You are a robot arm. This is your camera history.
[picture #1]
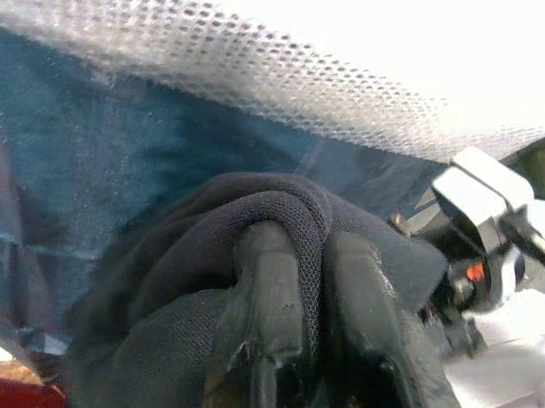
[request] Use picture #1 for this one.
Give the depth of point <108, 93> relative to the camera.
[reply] Depth: 204 millimetres.
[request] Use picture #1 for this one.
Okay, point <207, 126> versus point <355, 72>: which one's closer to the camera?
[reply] Point <355, 72> is closest.
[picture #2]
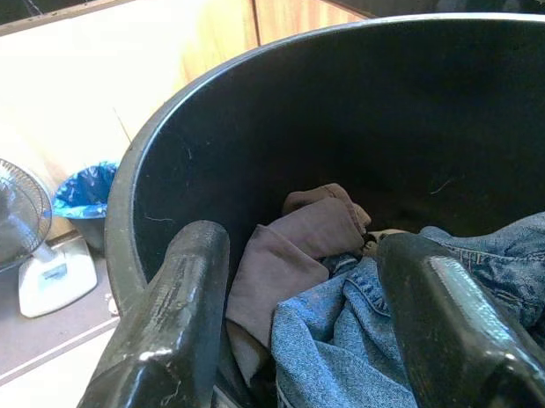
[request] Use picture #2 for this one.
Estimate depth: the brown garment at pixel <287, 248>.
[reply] Estimated at 260 millimetres.
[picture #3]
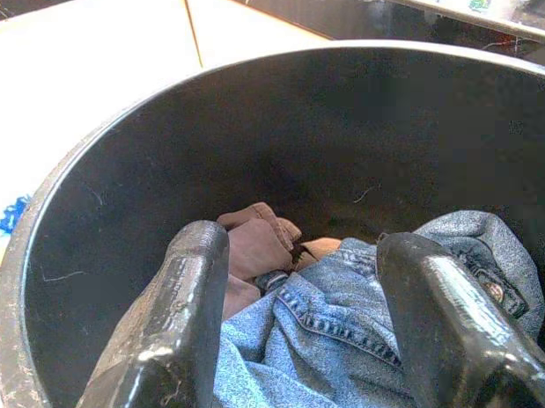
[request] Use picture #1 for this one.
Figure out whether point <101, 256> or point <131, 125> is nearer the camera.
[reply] That would be point <131, 125>.
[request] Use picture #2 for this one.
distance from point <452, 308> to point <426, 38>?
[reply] About 226 millimetres.
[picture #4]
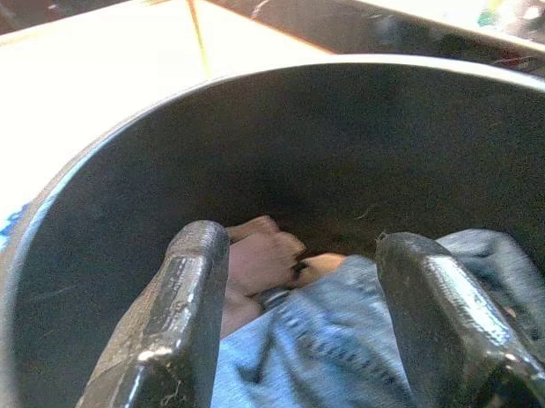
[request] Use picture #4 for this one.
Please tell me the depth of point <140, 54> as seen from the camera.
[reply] Point <140, 54> sits about 1003 millimetres away.
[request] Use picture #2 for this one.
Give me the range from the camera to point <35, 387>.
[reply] 807 millimetres from the camera.
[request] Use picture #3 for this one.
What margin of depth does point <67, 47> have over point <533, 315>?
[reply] Just about 684 millimetres.
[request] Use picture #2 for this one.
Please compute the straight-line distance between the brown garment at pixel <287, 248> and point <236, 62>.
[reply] I'd say 129 millimetres.
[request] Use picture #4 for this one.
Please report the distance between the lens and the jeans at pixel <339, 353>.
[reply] Looks like 226 millimetres.
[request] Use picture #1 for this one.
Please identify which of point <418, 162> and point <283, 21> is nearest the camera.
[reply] Point <283, 21> is closest.
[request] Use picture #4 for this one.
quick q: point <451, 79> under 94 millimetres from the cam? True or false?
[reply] false
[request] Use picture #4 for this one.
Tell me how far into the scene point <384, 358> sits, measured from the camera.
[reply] 220 millimetres from the camera.
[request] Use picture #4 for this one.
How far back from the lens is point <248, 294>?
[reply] Looks like 278 millimetres.
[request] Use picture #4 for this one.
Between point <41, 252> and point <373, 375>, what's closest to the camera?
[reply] Point <41, 252> sits closer.
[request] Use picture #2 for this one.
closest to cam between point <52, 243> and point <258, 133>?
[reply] That would be point <258, 133>.
